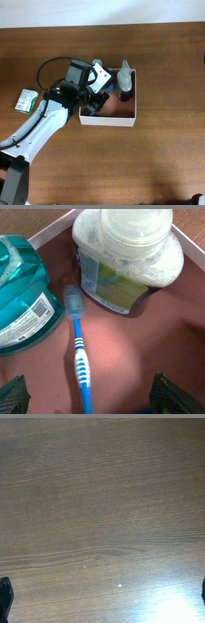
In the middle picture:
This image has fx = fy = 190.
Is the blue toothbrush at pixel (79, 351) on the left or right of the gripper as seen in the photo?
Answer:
left
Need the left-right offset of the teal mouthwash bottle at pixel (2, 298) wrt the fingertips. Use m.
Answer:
0.042 m left
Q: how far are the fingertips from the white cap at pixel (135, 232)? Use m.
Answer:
around 0.083 m
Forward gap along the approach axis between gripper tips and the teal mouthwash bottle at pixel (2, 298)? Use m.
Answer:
around 0.017 m
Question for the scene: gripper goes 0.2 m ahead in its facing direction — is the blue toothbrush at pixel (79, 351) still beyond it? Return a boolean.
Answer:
false
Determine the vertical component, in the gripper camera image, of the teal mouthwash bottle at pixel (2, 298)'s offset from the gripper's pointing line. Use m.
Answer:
0.039 m up
